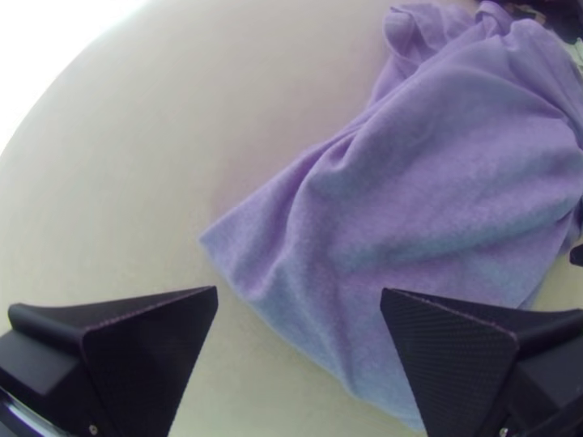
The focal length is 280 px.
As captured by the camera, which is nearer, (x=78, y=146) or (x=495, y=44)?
(x=495, y=44)

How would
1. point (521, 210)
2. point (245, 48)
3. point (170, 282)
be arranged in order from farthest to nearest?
1. point (245, 48)
2. point (170, 282)
3. point (521, 210)

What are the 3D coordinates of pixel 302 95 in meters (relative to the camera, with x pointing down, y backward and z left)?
(-0.078, -0.167, -0.007)

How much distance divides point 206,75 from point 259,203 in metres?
0.11

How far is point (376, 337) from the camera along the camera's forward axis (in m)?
0.12

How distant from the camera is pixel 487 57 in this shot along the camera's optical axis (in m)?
0.12

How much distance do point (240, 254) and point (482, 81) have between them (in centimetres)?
16.7

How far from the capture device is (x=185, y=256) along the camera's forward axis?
15.4cm

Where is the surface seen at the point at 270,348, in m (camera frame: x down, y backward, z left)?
(0.074, -0.147, 0.012)

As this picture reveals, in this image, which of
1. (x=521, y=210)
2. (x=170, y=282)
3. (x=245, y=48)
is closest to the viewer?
(x=521, y=210)

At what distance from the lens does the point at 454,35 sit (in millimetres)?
146

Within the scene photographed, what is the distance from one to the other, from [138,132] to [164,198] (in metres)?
0.06

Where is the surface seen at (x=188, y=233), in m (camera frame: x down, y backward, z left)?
(0.009, -0.155, 0.060)

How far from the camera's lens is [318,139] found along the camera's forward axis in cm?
16.2

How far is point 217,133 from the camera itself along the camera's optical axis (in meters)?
0.16

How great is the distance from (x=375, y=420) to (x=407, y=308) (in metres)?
0.12

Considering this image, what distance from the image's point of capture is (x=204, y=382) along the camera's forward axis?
14.4 centimetres

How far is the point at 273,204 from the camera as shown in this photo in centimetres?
13.2

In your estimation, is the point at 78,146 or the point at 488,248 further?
the point at 78,146

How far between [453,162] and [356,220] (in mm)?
58

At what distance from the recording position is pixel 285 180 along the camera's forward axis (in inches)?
5.17

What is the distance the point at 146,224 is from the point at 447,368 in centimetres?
16.7

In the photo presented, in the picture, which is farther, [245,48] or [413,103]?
[245,48]
